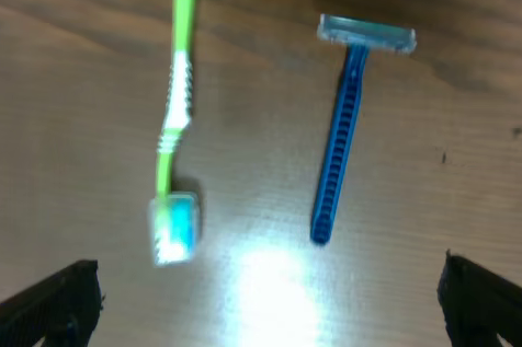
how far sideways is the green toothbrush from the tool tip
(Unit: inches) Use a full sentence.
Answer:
The lateral shift required before the jaws line up with the green toothbrush is 2 inches to the left.
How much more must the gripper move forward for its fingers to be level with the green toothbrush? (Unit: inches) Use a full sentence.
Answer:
The axial distance from the jaws to the green toothbrush is 3 inches.
